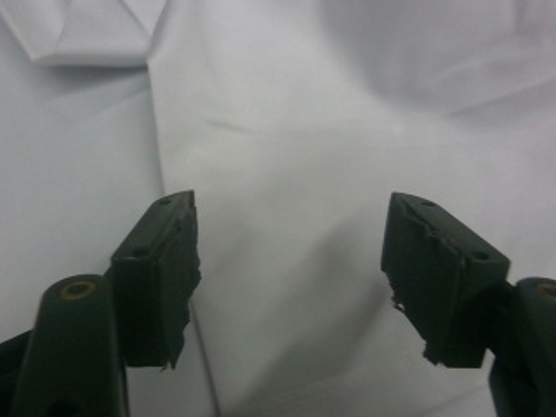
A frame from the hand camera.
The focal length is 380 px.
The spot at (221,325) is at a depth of 4 inches.
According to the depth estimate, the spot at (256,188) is 5 inches from the camera.
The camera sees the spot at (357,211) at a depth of 5 inches.
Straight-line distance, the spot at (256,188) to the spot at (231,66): 2 inches.
